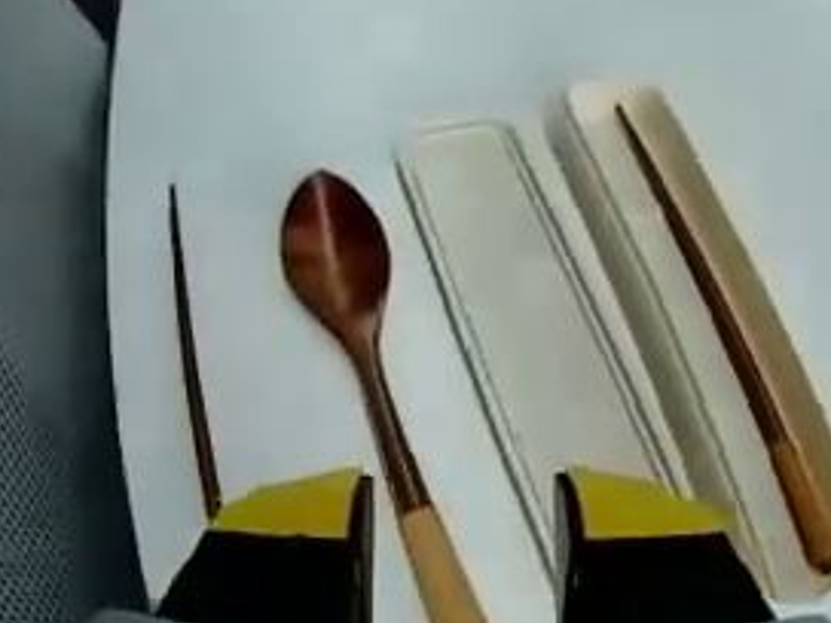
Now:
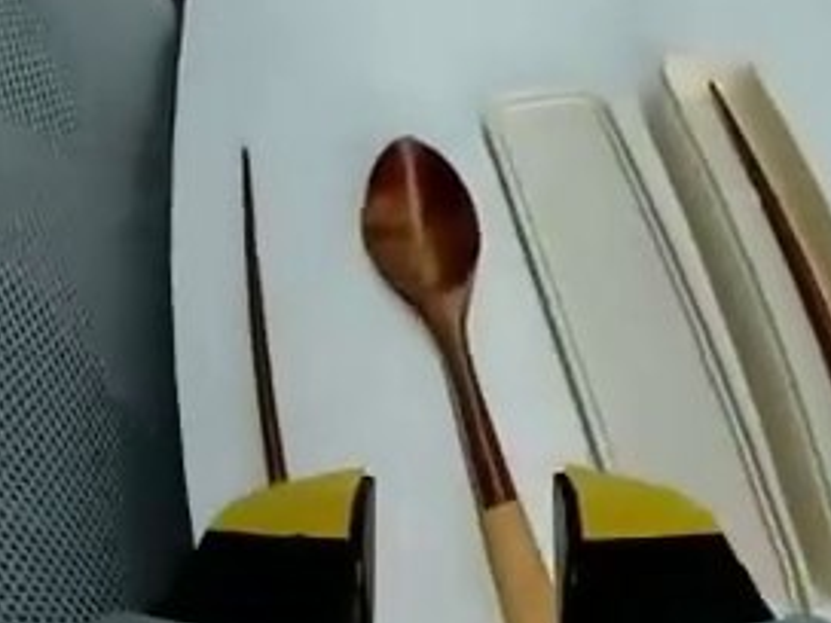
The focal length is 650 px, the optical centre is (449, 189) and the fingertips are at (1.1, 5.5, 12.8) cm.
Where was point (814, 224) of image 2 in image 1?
[717, 238]
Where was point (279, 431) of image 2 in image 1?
[211, 449]
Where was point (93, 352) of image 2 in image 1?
[29, 378]
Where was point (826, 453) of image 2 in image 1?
[733, 457]
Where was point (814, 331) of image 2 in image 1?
[721, 341]
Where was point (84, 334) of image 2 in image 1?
[20, 361]
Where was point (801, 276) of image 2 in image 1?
[707, 288]
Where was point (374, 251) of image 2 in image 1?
[293, 279]
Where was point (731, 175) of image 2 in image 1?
[635, 195]
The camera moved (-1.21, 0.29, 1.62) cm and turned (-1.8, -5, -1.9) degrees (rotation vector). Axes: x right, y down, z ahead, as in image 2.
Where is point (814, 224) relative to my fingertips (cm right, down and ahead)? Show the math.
Match in image 1: (717, 238)
Lens distortion: too large to triangulate
Depth ≈ 23.2 cm
Right of the camera ≈ 14.7 cm
Down from the camera ≈ 1.4 cm
From the fingertips = (right, down, depth) − fingertips = (14.7, 1.4, 23.2) − (1.1, 5.5, 12.8) = (13.6, -4.1, 10.4) cm
Between the fingers? no
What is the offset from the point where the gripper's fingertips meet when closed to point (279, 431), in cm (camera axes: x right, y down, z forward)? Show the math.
Match in image 1: (211, 449)
Lens distortion: too large to triangulate
Depth ≈ 19.2 cm
Right of the camera ≈ -5.4 cm
Down from the camera ≈ 7.8 cm
From the fingertips = (right, down, depth) − fingertips = (-5.4, 7.8, 19.2) − (1.1, 5.5, 12.8) = (-6.5, 2.3, 6.4) cm
Between the fingers? no
